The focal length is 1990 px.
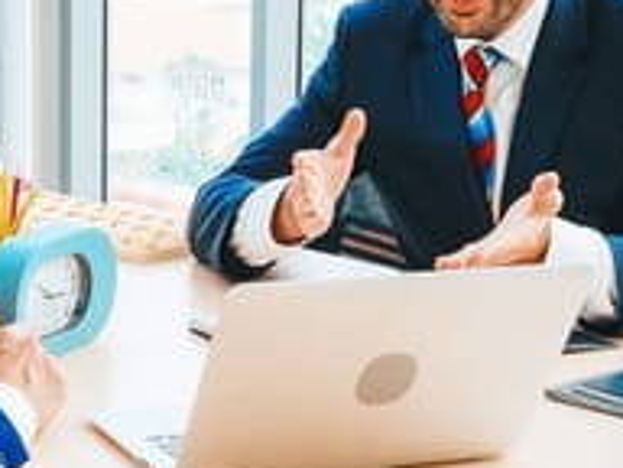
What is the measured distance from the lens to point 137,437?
165 cm

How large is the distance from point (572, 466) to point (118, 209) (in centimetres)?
110

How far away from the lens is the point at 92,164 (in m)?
4.58

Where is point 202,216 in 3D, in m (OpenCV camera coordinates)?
(-0.13, -0.02, 2.33)

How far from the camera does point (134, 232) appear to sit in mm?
2474

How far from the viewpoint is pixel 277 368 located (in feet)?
4.79

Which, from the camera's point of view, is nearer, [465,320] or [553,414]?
[465,320]

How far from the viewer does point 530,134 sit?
7.53 feet

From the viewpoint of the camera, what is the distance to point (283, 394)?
4.89ft

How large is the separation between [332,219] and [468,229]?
6.3 inches

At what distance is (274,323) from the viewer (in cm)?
143

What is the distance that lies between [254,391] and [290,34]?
2742mm

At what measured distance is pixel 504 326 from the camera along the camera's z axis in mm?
1543

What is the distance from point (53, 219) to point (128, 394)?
0.77m

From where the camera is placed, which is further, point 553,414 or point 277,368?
point 553,414

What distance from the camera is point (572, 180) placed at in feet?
7.46

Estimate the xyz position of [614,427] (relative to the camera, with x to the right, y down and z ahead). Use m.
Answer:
(0.26, 0.17, 1.75)

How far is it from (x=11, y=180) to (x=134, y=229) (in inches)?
16.9

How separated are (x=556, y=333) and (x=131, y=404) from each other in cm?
41

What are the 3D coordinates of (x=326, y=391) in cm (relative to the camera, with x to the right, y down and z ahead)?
(1, 12, 150)
